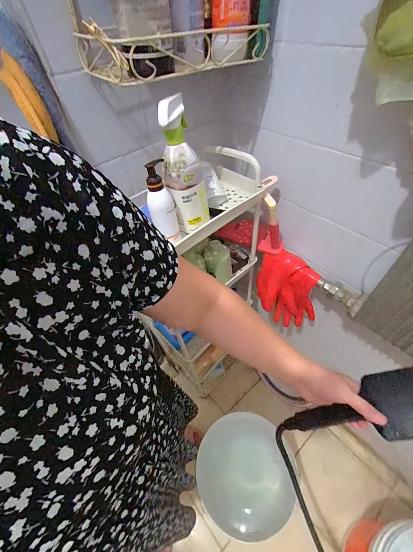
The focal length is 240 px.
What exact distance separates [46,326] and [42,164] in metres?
0.113

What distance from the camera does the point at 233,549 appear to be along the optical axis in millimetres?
870

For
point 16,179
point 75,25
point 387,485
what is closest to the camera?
point 16,179

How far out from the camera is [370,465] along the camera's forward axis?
977mm

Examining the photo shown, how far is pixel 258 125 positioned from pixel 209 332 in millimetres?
505

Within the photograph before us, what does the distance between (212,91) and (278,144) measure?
0.689 feet

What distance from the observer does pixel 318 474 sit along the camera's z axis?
1.005 m

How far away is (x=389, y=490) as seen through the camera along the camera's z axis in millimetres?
938

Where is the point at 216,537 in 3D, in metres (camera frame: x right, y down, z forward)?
(0.036, 0.946, 0.886)

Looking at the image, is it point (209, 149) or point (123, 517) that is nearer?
point (123, 517)

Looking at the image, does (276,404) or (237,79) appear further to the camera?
(276,404)

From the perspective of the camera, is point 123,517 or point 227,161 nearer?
point 123,517

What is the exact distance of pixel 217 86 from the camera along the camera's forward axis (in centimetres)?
49.7

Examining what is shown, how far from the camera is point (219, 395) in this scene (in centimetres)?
118.8

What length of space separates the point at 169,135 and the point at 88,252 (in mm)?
298

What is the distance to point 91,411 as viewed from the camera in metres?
0.205

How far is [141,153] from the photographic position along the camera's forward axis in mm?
550

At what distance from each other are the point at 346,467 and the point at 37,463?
1.241 metres

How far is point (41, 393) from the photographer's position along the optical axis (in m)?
0.177

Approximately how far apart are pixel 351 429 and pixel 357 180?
3.346ft

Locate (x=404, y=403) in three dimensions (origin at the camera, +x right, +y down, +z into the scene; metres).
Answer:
(0.287, 0.184, 0.354)

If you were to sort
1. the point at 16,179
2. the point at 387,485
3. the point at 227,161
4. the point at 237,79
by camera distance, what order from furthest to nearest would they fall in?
the point at 387,485
the point at 227,161
the point at 237,79
the point at 16,179

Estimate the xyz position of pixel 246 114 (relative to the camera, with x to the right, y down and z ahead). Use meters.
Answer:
(0.090, -0.366, 0.556)
